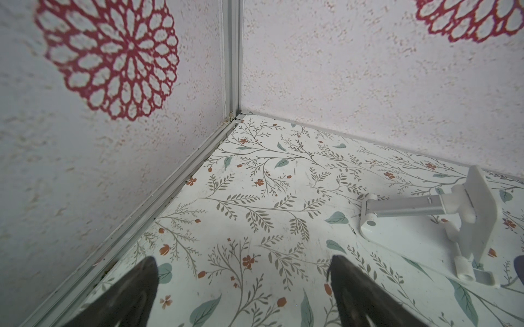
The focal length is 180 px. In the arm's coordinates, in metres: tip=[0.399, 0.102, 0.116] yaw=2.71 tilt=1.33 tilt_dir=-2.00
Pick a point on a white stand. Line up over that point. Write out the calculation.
White stand: pixel (443, 247)
Where the gripper would land: (243, 321)
Gap right in the image ≈ 0.228 m
Gap up in the image ≈ 0.060 m
Image right, in the arm's axes = (cos(yaw), sin(yaw)) = (cos(2.71), sin(2.71)) = (-0.908, 0.418)
Image up, in the arm's axes = (-sin(yaw), cos(yaw)) = (-0.418, -0.908)
Move = gap right · image right + gap up · image up = 0.228 · (-0.908, 0.418) + 0.060 · (-0.418, -0.908) = (-0.232, 0.041) m
Goal = tip + move = (0.399, 0.102) + (-0.232, 0.041) = (0.167, 0.143) m
Distance to move = √((-0.232)² + 0.041²) = 0.236 m
Already lined up (within 0.02 m)? 0.236 ≥ 0.02, so no
